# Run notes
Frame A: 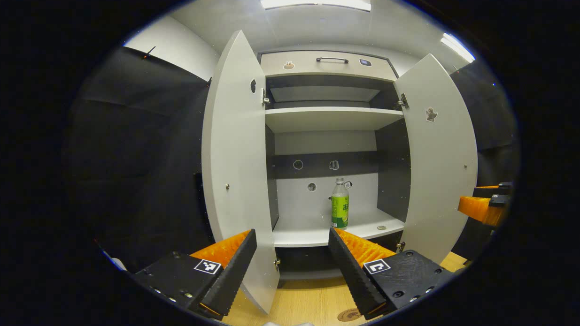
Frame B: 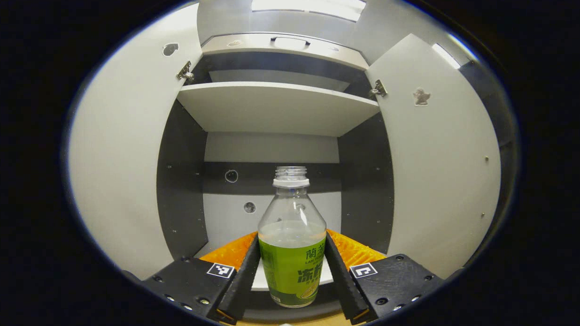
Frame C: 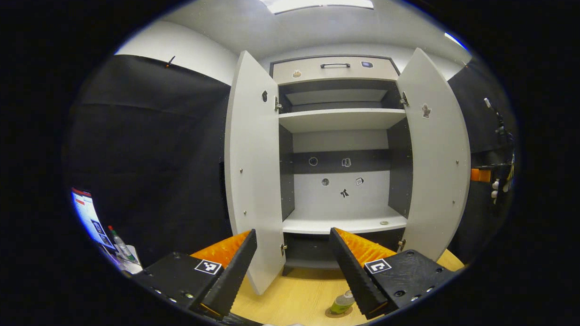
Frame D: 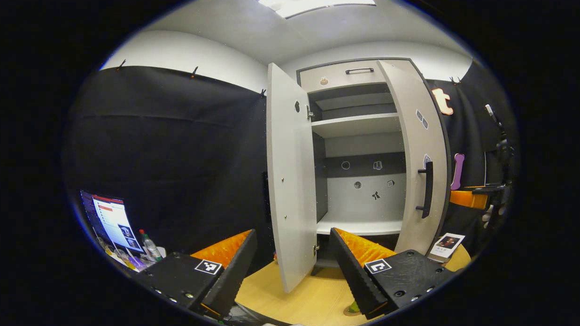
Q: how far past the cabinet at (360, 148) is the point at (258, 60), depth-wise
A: Around 38.2 inches deeper.
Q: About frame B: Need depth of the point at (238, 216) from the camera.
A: The point at (238, 216) sits about 18.0 inches away.
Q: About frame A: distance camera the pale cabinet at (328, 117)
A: 19.4 inches from the camera.
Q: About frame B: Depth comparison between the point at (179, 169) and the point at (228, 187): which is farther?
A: Probably the point at (228, 187).
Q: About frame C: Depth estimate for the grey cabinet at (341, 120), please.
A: It's about 22.3 inches away.
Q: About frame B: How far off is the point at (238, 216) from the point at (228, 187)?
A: About 4.6 inches, straight-line.
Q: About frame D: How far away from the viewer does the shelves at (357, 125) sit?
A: About 21.8 inches from the camera.
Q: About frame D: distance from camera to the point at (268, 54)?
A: I'd say 62.2 inches.
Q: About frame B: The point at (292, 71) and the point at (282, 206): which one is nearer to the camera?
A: the point at (282, 206)
